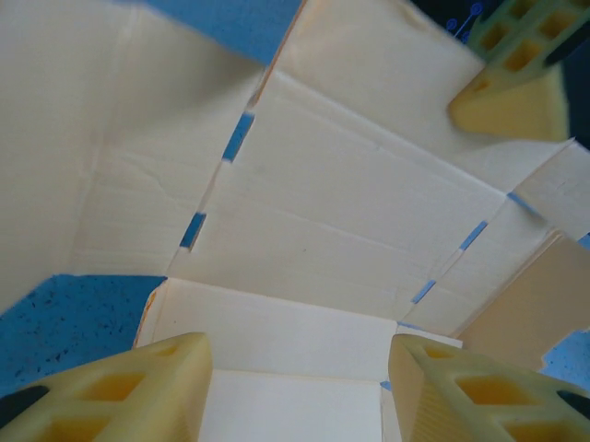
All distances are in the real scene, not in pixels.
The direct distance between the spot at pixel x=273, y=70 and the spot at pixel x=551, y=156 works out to 13 centimeters.
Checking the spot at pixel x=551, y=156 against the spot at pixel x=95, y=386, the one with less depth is the spot at pixel x=95, y=386.
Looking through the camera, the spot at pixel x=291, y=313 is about 19 centimeters away.
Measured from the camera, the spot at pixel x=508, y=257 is 20 centimeters away.
